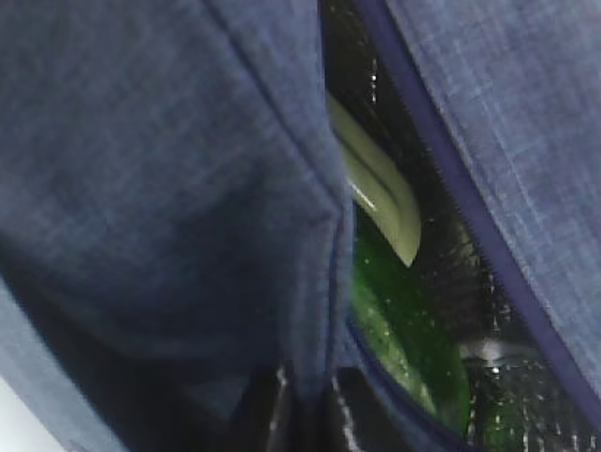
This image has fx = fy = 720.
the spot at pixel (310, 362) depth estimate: 0.107 meters
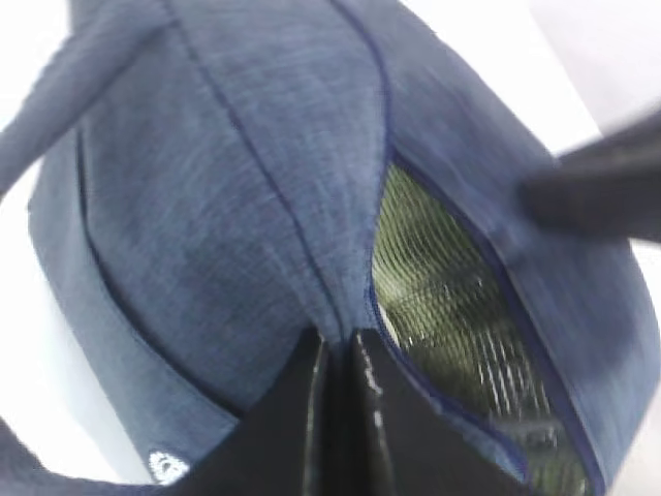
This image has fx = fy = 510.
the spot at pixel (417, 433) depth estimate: 0.075 meters
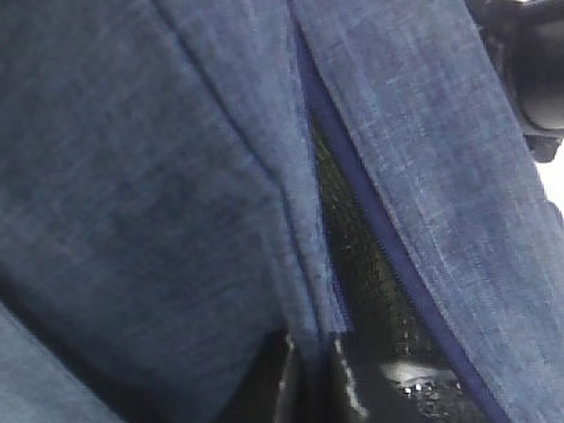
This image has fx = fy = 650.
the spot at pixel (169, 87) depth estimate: 0.101 meters
